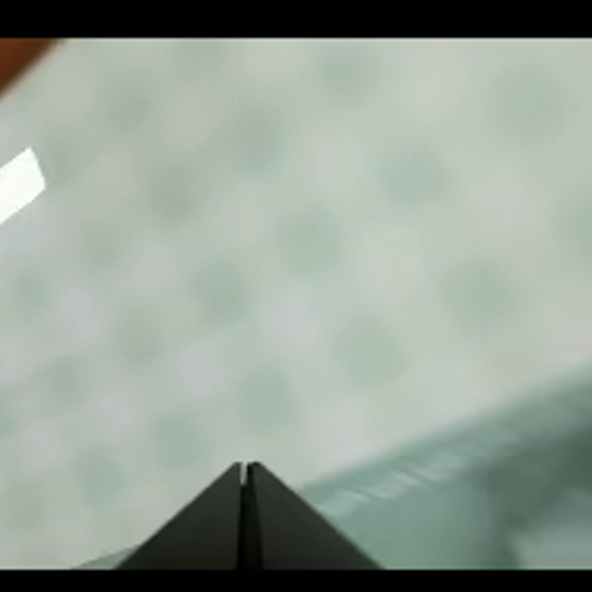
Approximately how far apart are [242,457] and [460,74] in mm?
288

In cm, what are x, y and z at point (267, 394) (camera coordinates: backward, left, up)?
(-50.4, 2.0, -6.9)

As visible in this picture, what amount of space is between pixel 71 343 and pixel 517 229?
1.130 feet

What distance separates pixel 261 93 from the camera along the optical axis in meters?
0.52

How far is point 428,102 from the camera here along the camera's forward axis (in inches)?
18.58

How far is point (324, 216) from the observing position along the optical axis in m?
0.49

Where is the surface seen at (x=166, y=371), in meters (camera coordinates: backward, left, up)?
(-0.537, 0.097, -0.057)

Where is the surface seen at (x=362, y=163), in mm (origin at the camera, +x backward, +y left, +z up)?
(-486, -43, 87)

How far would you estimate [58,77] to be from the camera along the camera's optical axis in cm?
58.8

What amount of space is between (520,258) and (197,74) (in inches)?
10.41

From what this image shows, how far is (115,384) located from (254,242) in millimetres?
159

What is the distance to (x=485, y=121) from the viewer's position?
1.503 feet

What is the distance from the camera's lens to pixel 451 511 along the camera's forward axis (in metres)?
0.45

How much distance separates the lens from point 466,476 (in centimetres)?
45.1

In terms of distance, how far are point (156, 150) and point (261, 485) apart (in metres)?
0.42

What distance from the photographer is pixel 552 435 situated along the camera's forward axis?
433 millimetres

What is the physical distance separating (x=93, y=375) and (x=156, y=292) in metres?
0.09

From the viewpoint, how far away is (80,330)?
0.57 metres
